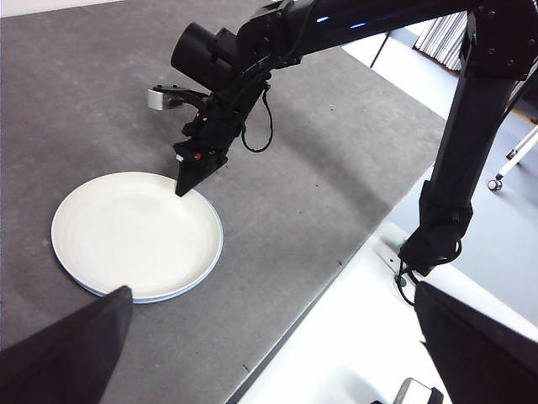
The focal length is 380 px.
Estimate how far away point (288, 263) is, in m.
0.564
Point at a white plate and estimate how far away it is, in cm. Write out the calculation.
Pixel: (123, 231)
Opposite edges: (52, 219), (220, 253)
Size in the image = sqrt((220 - 52)^2 + (253 - 219)^2) = 171 px
True size ≈ 21.0 cm
Depth = focal length * true size / size in the image = 380 * 21.0 / 171 = 46.7 cm
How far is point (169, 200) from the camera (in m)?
0.561
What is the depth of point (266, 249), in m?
0.568
